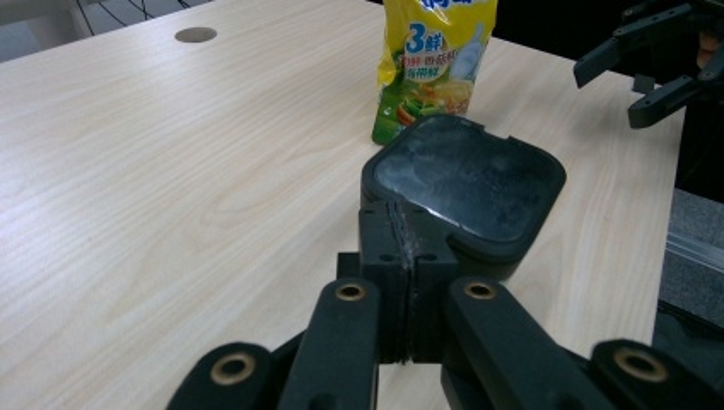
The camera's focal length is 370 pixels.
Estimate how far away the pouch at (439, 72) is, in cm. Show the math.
Physical size ≈ 7.5 cm
Opposite edges: (377, 67), (475, 75)
Size in pixels = sqrt((475 - 377)^2 + (75 - 67)^2) = 98 px
Depth = focal length * physical size / size in pixels = 370 * 7.5 / 98 = 28.3 cm
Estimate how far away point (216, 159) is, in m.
0.288
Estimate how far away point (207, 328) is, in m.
0.193
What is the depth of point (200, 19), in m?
0.485
